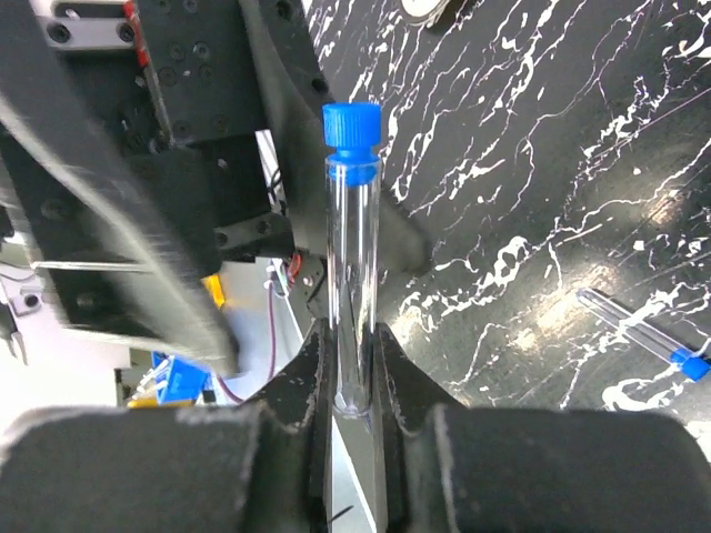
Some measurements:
**Are the camera and pixel (629, 261) separated by more than 0.6 m? (yes/no)**
No.

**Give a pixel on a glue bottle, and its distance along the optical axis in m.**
Can't see any glue bottle.

**Tell me how far into the scene pixel (74, 58) sits, measured from the camera. No need to be exact.**
0.14 m.

**Give the pixel coordinates of a blue cap.**
(353, 126)

